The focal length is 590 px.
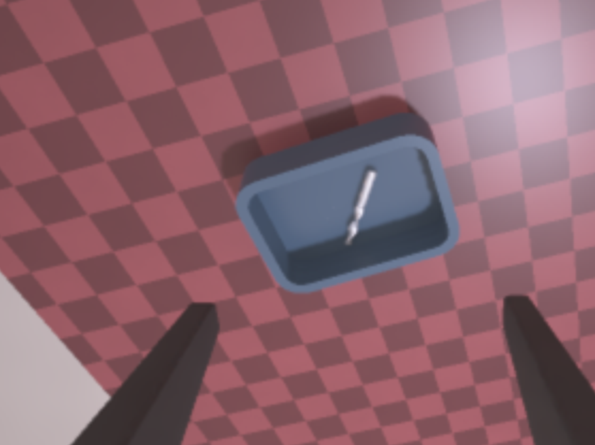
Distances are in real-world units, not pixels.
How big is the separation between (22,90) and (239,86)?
124mm

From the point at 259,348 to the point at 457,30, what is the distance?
28.8cm

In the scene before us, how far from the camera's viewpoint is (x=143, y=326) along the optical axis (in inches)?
18.88

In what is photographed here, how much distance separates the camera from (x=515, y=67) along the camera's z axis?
0.34 meters

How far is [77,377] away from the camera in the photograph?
1.91 meters

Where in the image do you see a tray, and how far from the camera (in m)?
(327,203), 0.402 m

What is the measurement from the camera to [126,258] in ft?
1.45

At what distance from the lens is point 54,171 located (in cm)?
40.7

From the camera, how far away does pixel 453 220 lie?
1.209 ft

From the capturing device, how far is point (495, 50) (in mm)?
340

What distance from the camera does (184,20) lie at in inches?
13.68

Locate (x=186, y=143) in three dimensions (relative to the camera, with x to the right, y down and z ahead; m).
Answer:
(-0.067, -0.048, 0.389)

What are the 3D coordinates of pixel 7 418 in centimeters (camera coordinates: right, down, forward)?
(-93.0, 64.5, 203.9)
